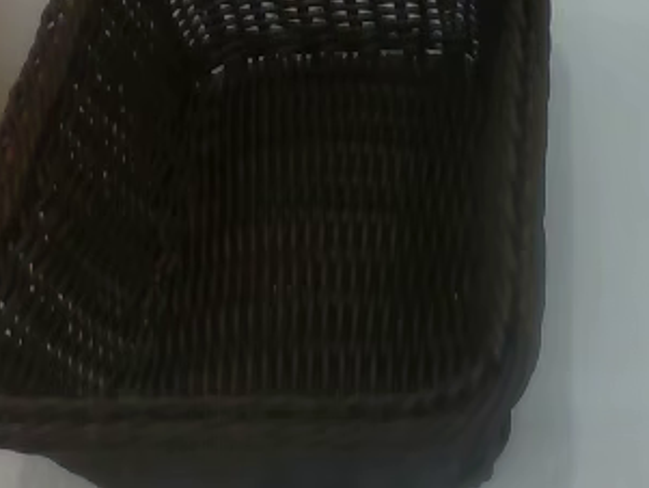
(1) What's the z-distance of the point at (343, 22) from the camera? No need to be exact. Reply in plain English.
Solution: It's about 60cm away.
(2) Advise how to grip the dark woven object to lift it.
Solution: Grip it firmly by its thick rim without squeezing hard enough to bend the weave.
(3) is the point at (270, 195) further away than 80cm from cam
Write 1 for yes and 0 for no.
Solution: 0
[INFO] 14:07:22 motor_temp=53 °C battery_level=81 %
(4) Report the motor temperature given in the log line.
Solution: The motor temperature is 53 °C.
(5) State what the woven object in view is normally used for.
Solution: Holding and carrying items
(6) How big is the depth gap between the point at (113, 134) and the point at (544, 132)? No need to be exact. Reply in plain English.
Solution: About 8cm.
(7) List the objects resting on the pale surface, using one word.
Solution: Basket
